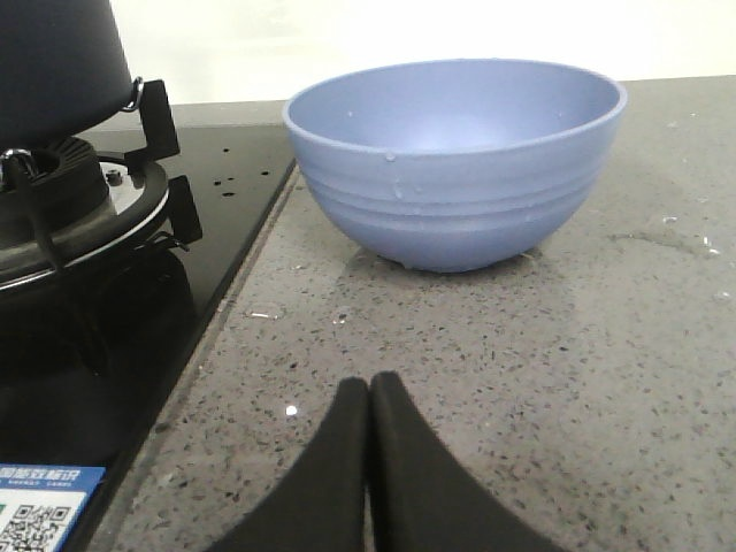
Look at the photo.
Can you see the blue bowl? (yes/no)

yes

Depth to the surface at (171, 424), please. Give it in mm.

~192 mm

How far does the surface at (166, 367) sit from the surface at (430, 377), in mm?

~98 mm

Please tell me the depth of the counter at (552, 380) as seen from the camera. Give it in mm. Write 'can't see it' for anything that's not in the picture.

~197 mm

